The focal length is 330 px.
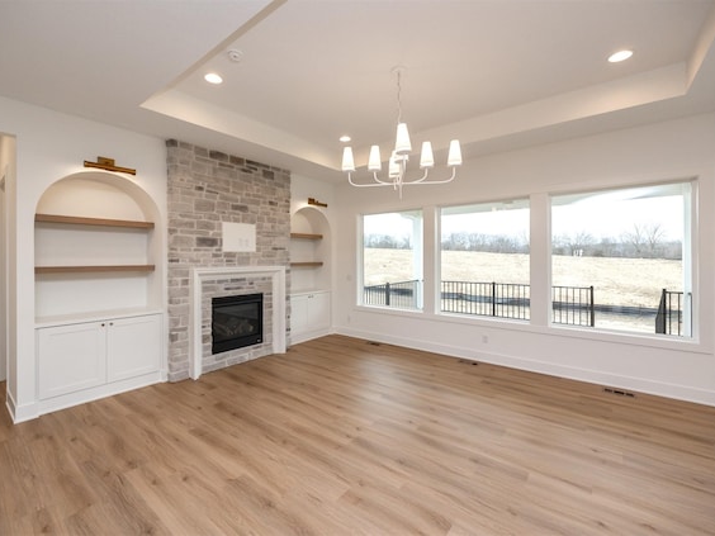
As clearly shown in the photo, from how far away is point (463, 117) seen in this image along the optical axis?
4090mm

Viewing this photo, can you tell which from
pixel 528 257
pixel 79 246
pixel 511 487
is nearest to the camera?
pixel 511 487

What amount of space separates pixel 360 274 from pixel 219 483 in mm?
4481

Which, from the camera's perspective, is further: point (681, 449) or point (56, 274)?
point (56, 274)

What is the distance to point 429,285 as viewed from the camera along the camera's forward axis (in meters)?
5.37

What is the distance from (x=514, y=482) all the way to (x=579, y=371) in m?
2.50

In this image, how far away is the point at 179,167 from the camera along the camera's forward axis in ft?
13.2

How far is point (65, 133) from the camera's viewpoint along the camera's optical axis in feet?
10.7

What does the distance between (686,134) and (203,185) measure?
5502 millimetres

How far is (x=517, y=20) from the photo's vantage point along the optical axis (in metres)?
2.43

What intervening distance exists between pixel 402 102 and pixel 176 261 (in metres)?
3.26

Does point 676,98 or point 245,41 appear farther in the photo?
point 676,98

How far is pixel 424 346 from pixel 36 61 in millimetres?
5381

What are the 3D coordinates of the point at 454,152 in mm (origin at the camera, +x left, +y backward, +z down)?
(-857, -2967, -1025)

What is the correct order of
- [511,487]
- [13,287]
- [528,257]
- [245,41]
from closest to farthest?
[511,487] < [245,41] < [13,287] < [528,257]

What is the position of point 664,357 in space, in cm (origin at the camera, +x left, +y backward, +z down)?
(-331, -366, 97)

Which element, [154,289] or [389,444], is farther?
[154,289]

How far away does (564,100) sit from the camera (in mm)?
3569

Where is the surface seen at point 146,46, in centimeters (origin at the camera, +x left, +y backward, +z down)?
(149, -229, -156)

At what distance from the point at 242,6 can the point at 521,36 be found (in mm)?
2078

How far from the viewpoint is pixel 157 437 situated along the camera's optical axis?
272 centimetres

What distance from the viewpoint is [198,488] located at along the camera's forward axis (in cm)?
213

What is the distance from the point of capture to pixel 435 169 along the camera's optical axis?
5.24 metres
